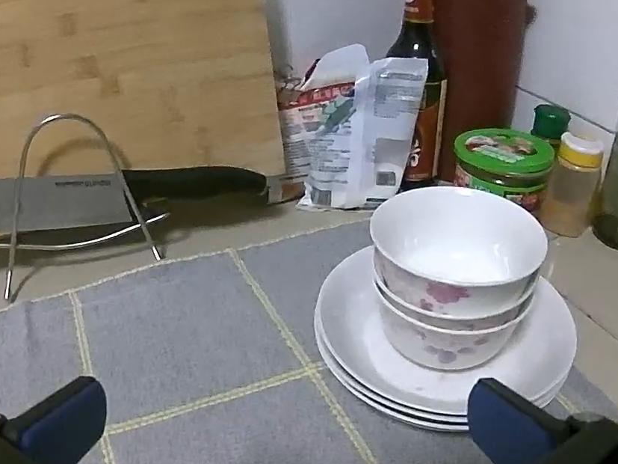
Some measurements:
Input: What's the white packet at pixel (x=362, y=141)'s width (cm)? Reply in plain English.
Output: Edge to edge, the white packet at pixel (x=362, y=141) spans 9.2 cm.
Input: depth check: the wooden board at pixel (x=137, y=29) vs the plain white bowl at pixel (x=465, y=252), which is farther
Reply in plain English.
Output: Between the wooden board at pixel (x=137, y=29) and the plain white bowl at pixel (x=465, y=252), the greater distance from the camera belongs to the wooden board.
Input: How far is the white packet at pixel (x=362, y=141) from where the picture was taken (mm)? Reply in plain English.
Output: The white packet at pixel (x=362, y=141) has a depth from the camera of 530 mm.
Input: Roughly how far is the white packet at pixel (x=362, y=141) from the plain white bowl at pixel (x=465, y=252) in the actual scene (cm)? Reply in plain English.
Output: The segment joining the white packet at pixel (x=362, y=141) and the plain white bowl at pixel (x=465, y=252) has a length of 20.2 cm.
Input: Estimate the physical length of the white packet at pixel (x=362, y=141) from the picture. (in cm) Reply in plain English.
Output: Based on the photo, the length of the white packet at pixel (x=362, y=141) is estimated at 15.0 cm.
